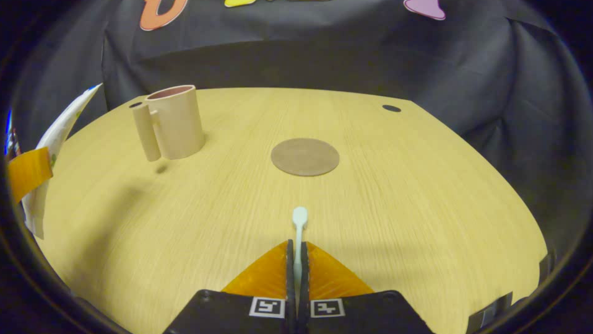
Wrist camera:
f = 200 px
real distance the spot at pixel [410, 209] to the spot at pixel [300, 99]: 40.7 cm
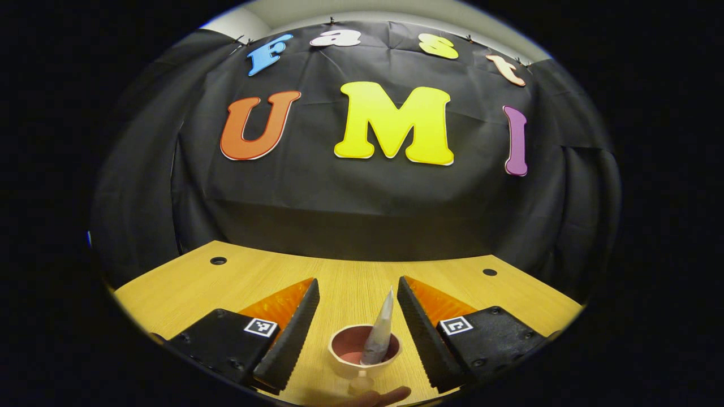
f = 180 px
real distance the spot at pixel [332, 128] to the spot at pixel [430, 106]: 29.9 cm
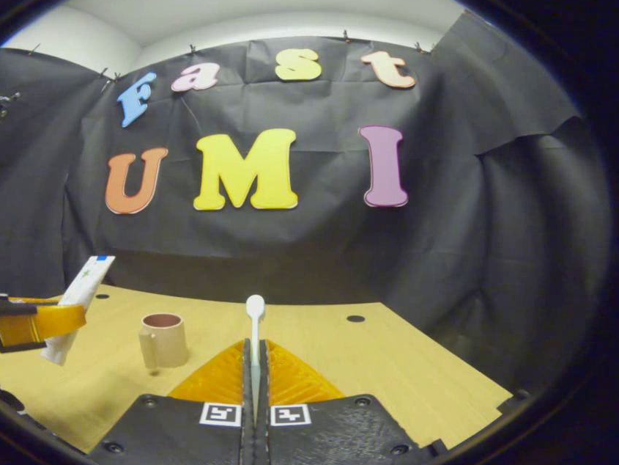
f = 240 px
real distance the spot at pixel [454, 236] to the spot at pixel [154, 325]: 88.5 cm
